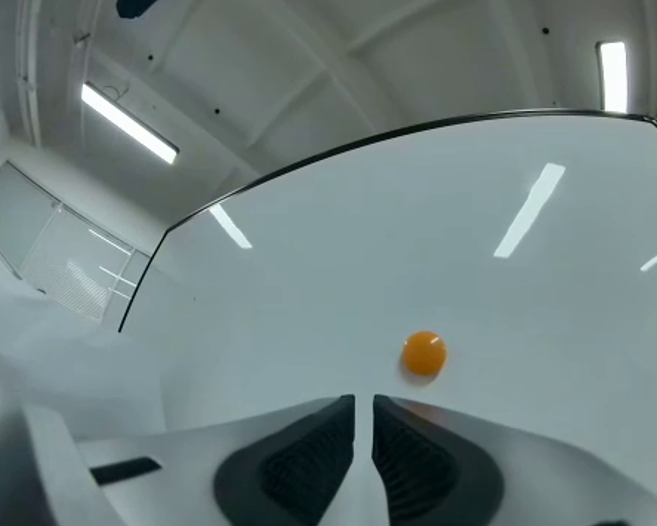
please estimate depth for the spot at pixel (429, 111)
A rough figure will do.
I'd say 206 centimeters.
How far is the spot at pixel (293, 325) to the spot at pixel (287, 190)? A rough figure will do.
approx 26 centimeters
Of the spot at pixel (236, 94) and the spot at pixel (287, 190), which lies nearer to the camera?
That's the spot at pixel (287, 190).
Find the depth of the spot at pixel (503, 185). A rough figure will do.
I'd say 18 centimeters.
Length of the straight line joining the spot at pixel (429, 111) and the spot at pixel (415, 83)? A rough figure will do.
Just about 35 centimeters.
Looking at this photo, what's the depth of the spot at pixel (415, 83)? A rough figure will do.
Somewhere near 186 centimeters.
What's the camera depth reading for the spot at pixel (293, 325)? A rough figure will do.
It's 21 centimeters away.
